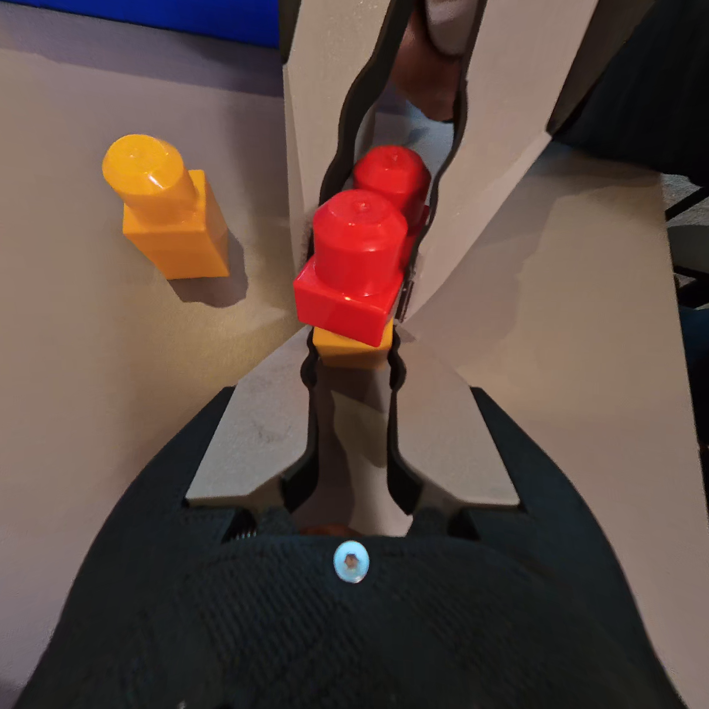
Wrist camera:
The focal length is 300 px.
**Tell me if the surface at (55, 78) is beyond 40 centimeters from the camera. True or false?**
False

**From the camera's point of view, is the surface at (423, 187) more than 4 centimeters away? True or false?**
True

**Between the surface at (695, 91) and the surface at (295, 501), which is further from where the shot was taken?**
The surface at (695, 91)

**So how far away from us is the surface at (65, 40) in this picture?**
Around 18.2 centimeters

**Let me know how far beyond the surface at (355, 7) the surface at (578, 420) sits along the viewing direction.**
Around 8.6 centimeters

